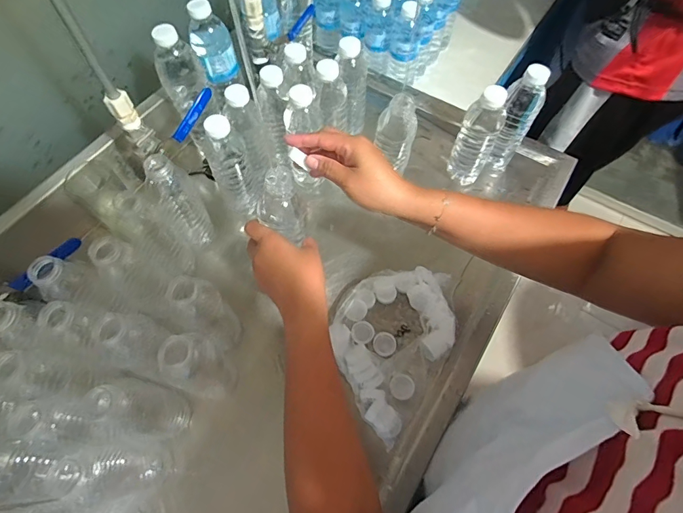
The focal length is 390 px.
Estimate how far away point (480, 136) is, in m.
0.566
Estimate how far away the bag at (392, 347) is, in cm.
52.9
